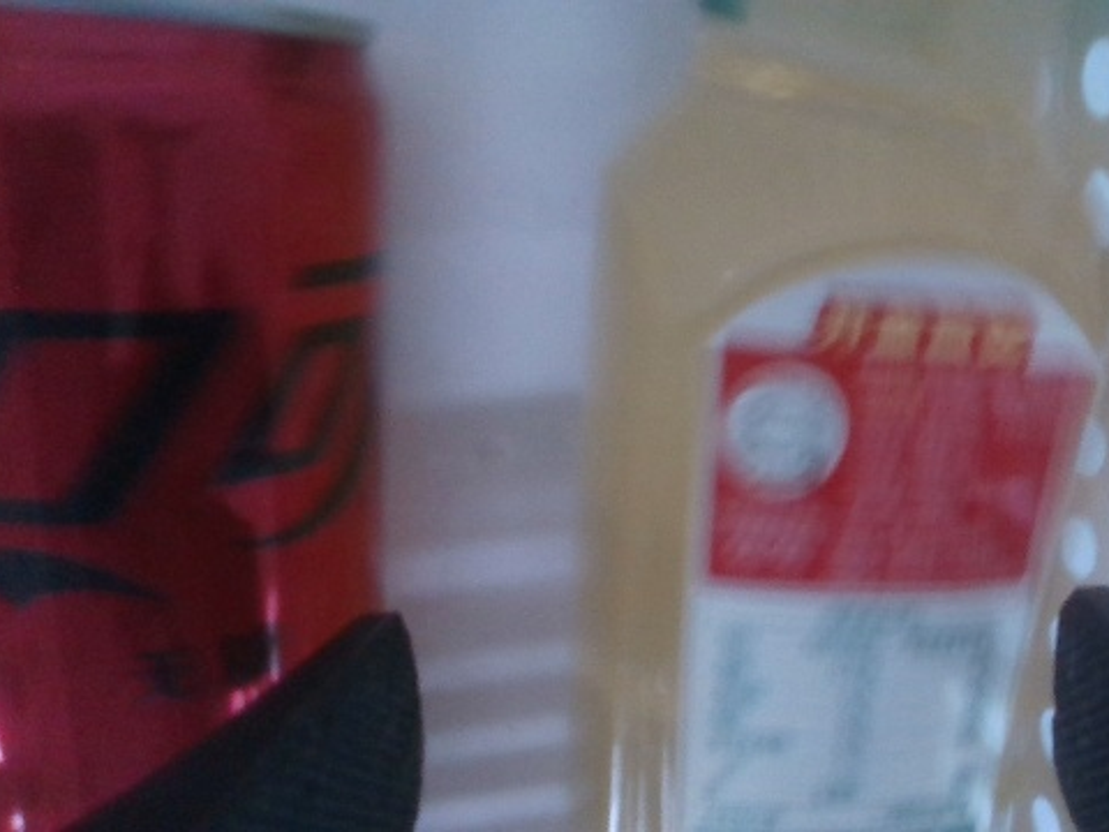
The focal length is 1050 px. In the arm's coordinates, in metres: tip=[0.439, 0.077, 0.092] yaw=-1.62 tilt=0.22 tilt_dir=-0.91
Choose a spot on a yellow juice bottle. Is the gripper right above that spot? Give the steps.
Yellow juice bottle: pixel (849, 417)
Where the gripper would land: (693, 574)
Offset right in the picture ~ 0.023 m
Offset up in the picture ~ 0.023 m
Picture right, in the arm's axes = (cos(yaw), sin(yaw)) = (cos(-1.62), sin(-1.62)) = (-0.049, -0.999)
Picture up, in the arm's axes = (-sin(yaw), cos(yaw)) = (0.999, -0.049)
Move = offset right * picture right + offset up * picture up = 0.023 * (-0.049, -0.999) + 0.023 * (0.999, -0.049) = (0.022, -0.024) m
Goal = tip + move = (0.439, 0.077) + (0.022, -0.024) = (0.461, 0.053) m
Distance to move = sqrt(0.022**2 + (-0.024)**2) = 0.033 m
Lined up (within 0.02 m)? 0.033 >= 0.02, so no
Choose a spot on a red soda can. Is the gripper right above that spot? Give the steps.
Red soda can: pixel (158, 394)
Where the gripper would land: (693, 574)
Offset right in the picture ~ -0.077 m
Offset up in the picture ~ 0.029 m
Picture right, in the arm's axes = (cos(yaw), sin(yaw)) = (cos(-1.62), sin(-1.62)) = (-0.049, -0.999)
Picture up, in the arm's axes = (-sin(yaw), cos(yaw)) = (0.999, -0.049)
Move = offset right * picture right + offset up * picture up = -0.077 * (-0.049, -0.999) + 0.029 * (0.999, -0.049) = (0.033, 0.076) m
Goal = tip + move = (0.439, 0.077) + (0.033, 0.076) = (0.472, 0.153) m
Distance to move = sqrt(0.033**2 + 0.076**2) = 0.083 m
Lined up (within 0.02 m)? 0.083 >= 0.02, so no
